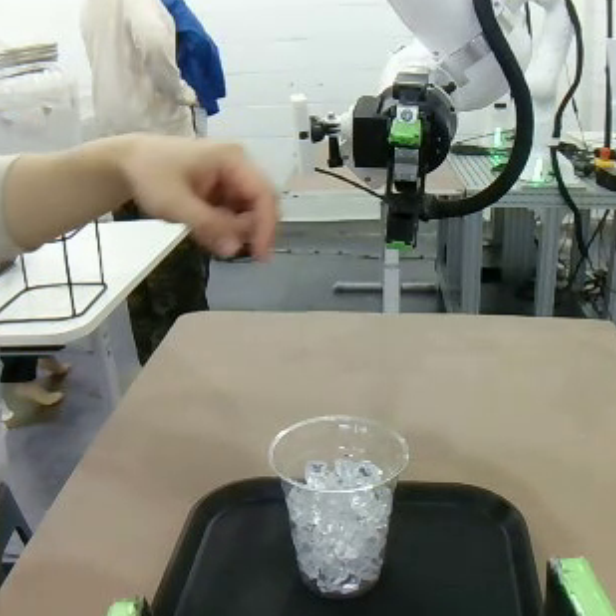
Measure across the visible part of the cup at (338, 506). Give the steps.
Physical size: about 12.8 cm
Endpoints: (338, 415), (338, 597)
Size in the image = 597 - 415 = 182 px
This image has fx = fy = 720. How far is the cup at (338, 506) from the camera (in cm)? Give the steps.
Distance = focal length * physical size / size in the image = 720 * 12.8 / 182 = 50.6 cm
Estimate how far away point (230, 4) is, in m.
3.580
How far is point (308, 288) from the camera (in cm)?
346.8
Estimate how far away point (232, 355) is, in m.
0.842
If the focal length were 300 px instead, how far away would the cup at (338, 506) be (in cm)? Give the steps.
Distance = focal length * physical size / size in the image = 300 * 12.8 / 182 = 21.1 cm
